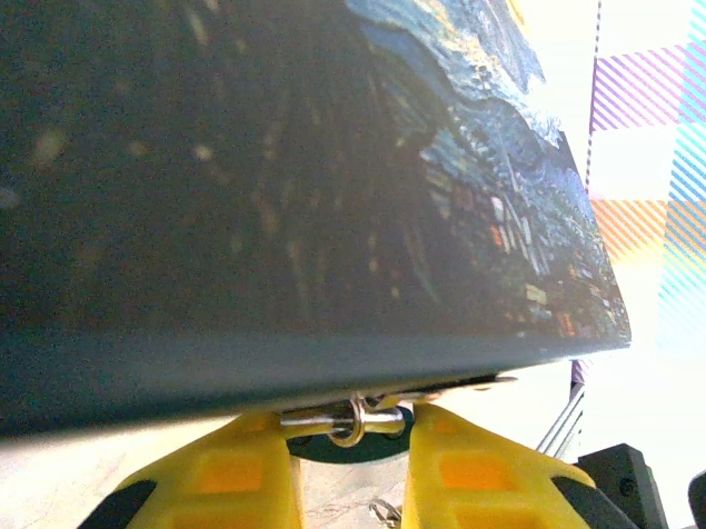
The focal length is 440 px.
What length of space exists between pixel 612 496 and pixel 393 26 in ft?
0.612

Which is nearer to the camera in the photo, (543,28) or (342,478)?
(342,478)

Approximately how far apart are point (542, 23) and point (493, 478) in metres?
0.391

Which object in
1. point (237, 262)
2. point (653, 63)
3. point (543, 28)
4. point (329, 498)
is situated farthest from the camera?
point (653, 63)

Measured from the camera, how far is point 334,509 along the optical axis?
21.9 cm

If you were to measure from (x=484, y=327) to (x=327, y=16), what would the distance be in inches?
2.24

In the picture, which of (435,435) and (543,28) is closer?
(435,435)

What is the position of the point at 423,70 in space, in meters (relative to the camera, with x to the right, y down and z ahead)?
(0.014, -0.038, 0.084)

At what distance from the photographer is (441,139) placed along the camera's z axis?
8.2 cm

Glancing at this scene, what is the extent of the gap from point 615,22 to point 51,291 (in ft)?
2.187

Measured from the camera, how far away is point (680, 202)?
20.48 inches

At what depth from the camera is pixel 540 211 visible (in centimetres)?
10.3

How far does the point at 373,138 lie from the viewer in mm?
69

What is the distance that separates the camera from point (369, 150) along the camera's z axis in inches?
2.69

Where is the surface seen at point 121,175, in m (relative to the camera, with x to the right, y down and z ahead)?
(-0.023, -0.009, 0.044)

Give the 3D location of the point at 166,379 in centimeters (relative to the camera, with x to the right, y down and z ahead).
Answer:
(-1.7, 1.1, 4.0)

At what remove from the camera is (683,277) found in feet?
1.747

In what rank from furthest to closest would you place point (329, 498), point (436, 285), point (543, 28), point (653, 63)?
point (653, 63)
point (543, 28)
point (329, 498)
point (436, 285)

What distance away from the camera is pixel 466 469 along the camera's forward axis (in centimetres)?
7.0

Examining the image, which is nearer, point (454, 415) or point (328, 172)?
point (328, 172)

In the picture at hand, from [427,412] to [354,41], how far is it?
0.224ft

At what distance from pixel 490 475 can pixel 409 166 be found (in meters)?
0.052

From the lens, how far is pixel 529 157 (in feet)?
0.350
